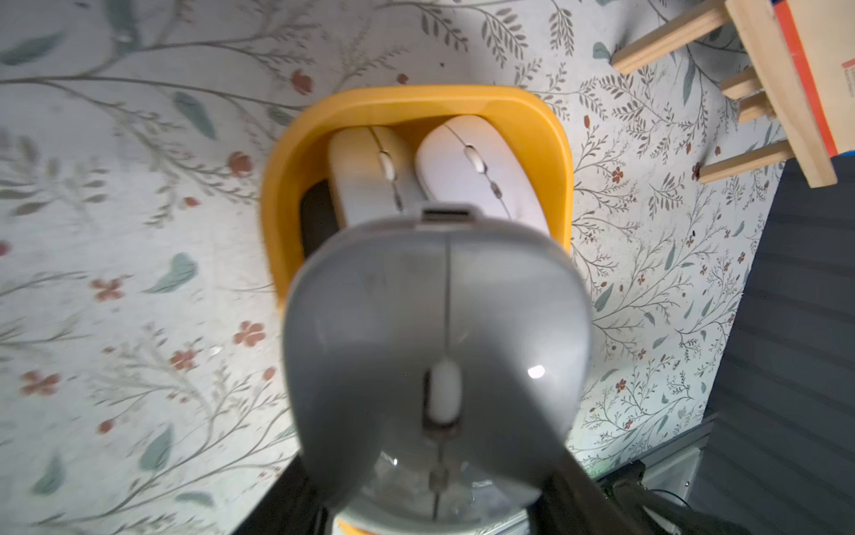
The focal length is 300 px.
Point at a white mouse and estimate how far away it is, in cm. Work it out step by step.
Position in the image: (375, 188)
Edge pixels: (330, 181), (412, 162)
Size in the image = √((412 - 330)² + (181 - 162)²) = 84 px
Physical size ≈ 4.3 cm
Distance from the camera = focal length · physical size / size in the image = 300 · 4.3 / 84 = 15.4 cm
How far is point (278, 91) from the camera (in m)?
0.158
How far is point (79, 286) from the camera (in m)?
0.145
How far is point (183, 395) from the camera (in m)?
0.176
